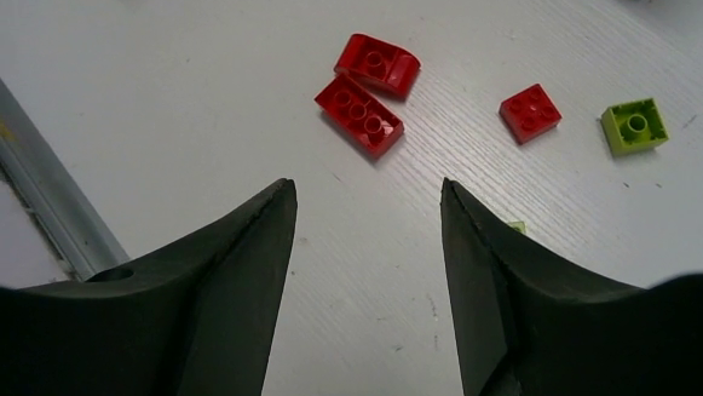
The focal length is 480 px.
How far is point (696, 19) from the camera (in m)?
0.368
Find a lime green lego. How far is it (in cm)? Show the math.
Pixel: (633, 125)
Opposite edges: (607, 135), (661, 117)
Span in the image = √((661 - 607)² + (135 - 117)²) = 57 px
Real span ≈ 3.7 cm
Distance from the camera = focal length · real span / span in the image = 480 · 3.7 / 57 = 31.2 cm
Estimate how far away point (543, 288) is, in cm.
6.9
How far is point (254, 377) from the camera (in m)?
0.107
